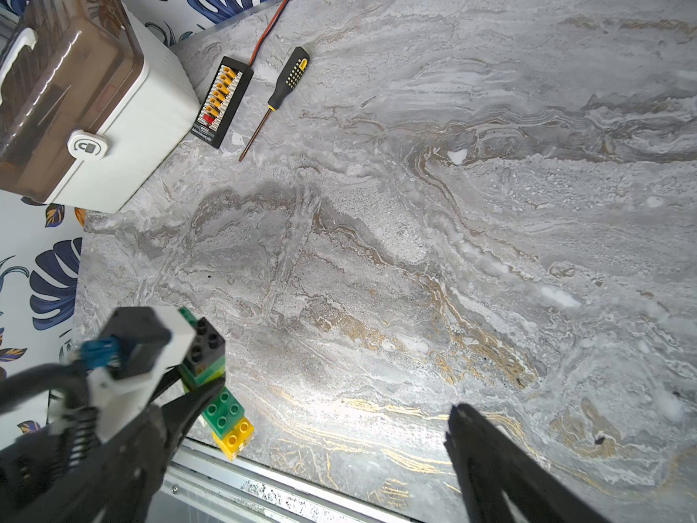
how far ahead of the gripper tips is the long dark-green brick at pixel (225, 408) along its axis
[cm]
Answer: 14.1cm
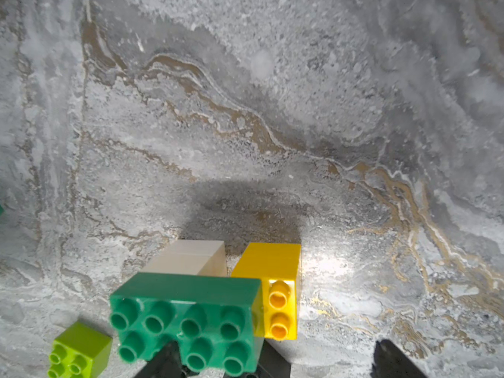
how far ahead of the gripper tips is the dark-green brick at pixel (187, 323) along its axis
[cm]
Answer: 1.0cm
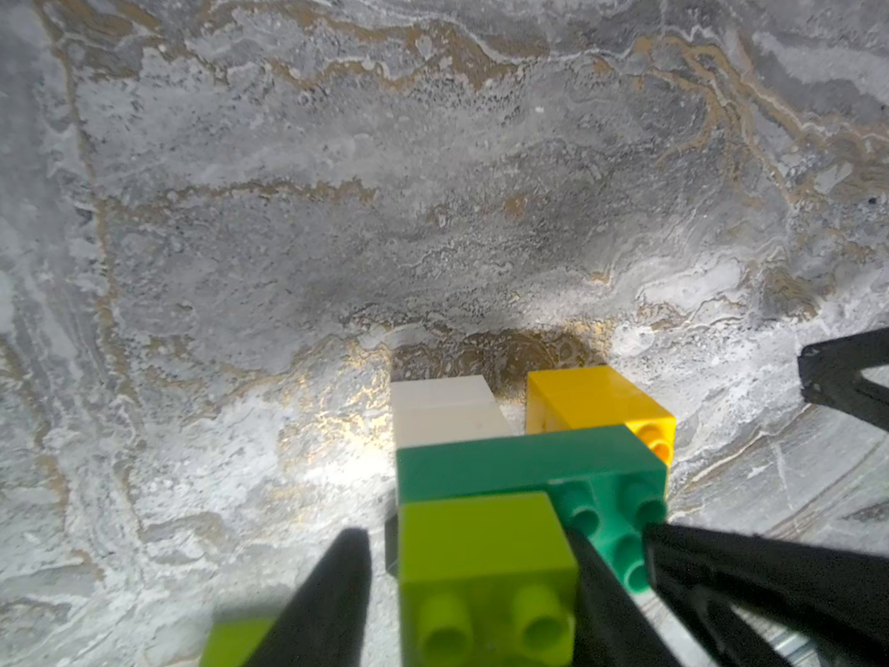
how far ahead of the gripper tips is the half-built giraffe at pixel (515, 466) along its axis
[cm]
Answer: 0.7cm
